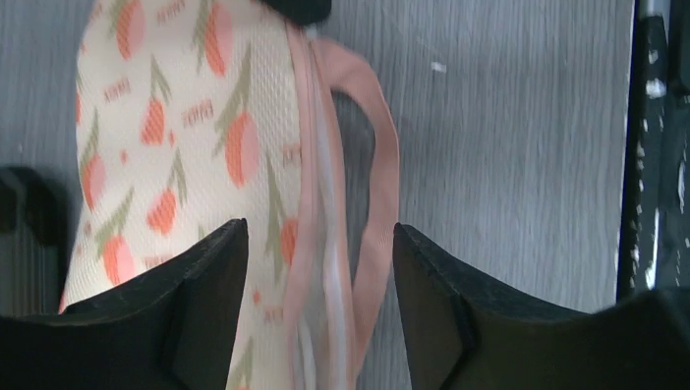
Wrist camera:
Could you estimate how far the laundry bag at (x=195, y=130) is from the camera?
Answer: 18.7 centimetres.
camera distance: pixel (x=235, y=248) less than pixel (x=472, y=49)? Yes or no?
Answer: Yes.
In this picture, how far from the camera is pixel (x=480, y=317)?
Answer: 6.9 centimetres.
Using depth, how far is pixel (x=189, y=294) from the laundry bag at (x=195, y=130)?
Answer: 11.9 centimetres.
